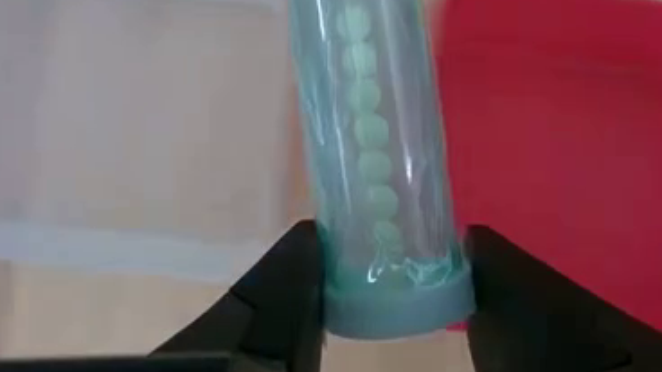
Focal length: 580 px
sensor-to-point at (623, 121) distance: 275 mm
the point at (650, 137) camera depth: 275 mm
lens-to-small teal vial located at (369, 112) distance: 97 mm
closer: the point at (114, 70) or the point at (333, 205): the point at (333, 205)
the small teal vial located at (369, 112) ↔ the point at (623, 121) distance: 225 mm
